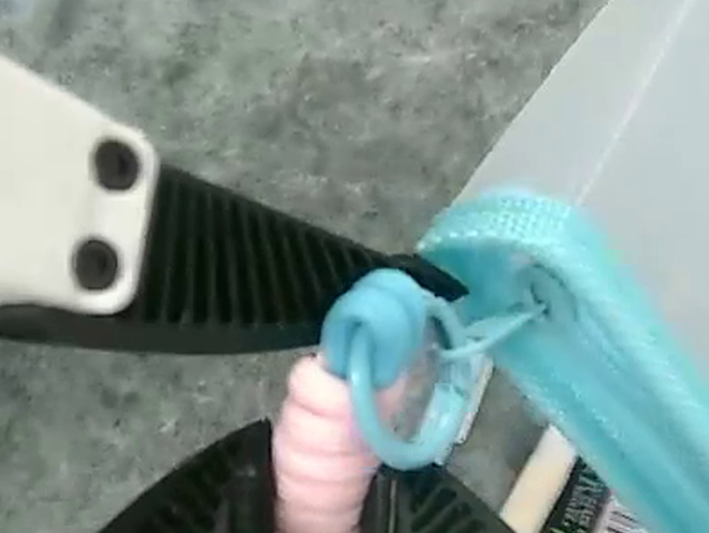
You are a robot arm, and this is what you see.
Say which is more distant from the camera: point (527, 58) or point (392, 501). Tell me briefly.
Point (527, 58).

Depth comparison between point (388, 504) and point (459, 125): which is farther? Answer in a sentence.
Point (459, 125) is further.

Quick check: how far is point (392, 501) from point (388, 504)? Tell me briefly.
Somewhere around 1 mm.

Estimate how far from the lens point (372, 145) is. Answer in a sentence.
The depth is 251 mm.

